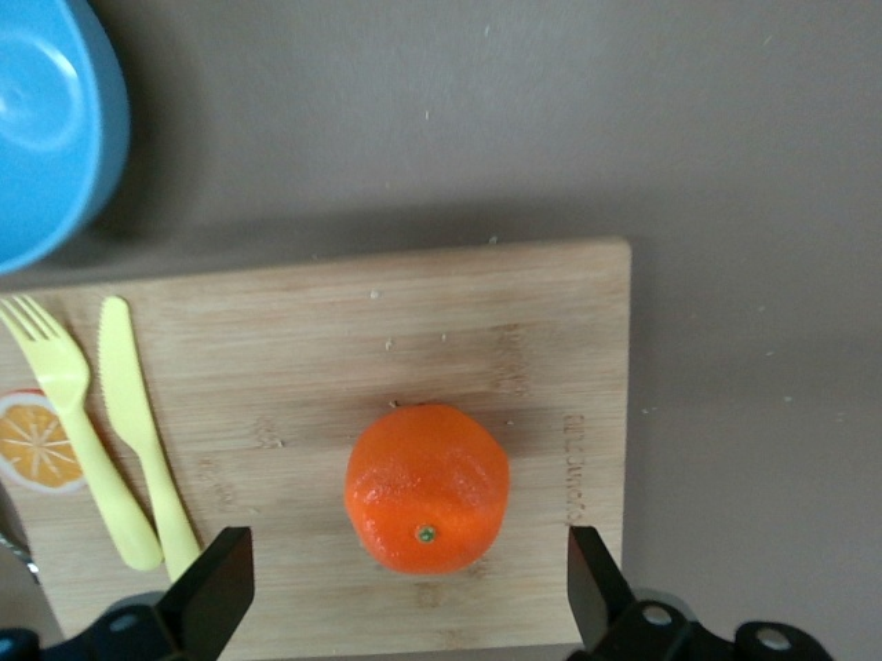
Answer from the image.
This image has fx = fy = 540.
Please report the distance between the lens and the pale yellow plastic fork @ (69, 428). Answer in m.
I'd say 0.257 m.
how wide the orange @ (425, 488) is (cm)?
7.1 cm, roughly.
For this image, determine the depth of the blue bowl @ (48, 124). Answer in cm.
That's 21.5 cm.
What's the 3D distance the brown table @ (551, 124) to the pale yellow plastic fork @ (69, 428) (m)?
They're about 0.267 m apart.
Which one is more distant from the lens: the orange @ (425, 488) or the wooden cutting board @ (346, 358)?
That's the wooden cutting board.
